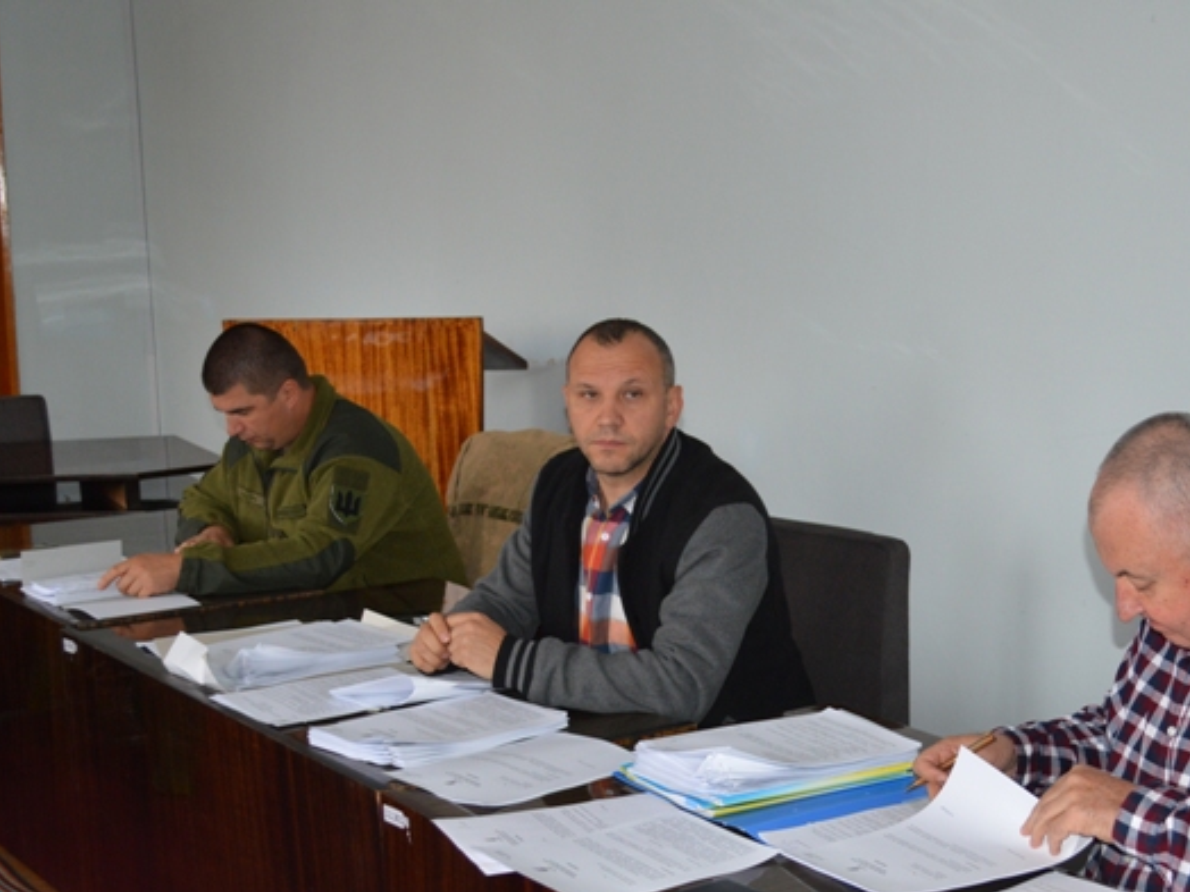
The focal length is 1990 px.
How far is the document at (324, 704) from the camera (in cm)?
301.8
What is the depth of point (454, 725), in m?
2.855
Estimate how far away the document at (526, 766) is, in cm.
272.2
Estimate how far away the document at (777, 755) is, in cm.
262.9
